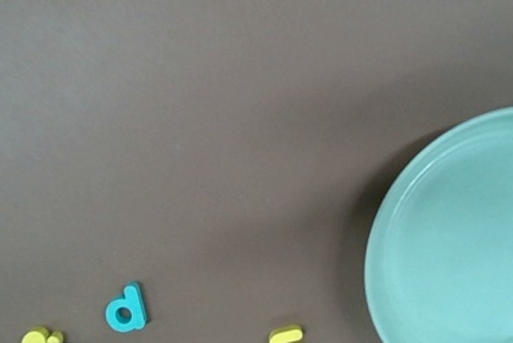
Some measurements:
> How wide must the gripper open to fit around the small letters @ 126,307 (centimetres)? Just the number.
2.7
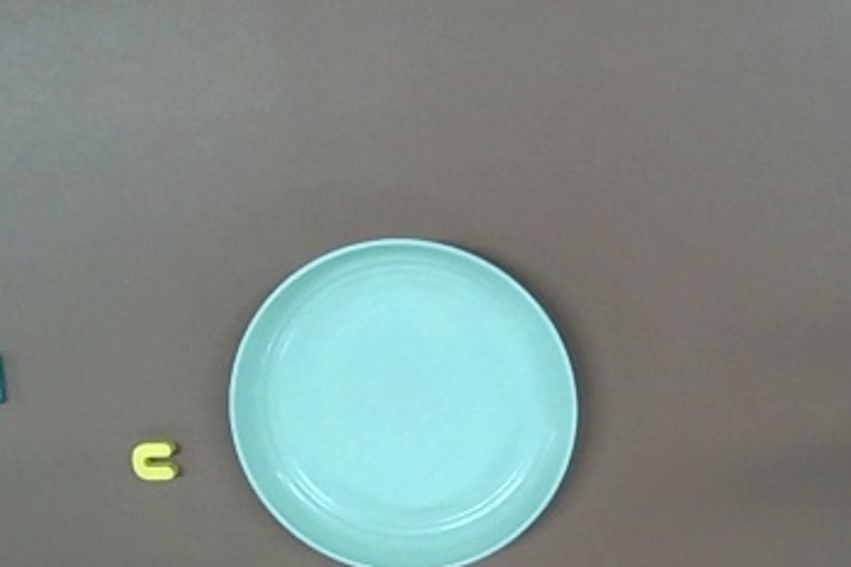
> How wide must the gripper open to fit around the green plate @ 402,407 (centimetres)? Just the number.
19.8
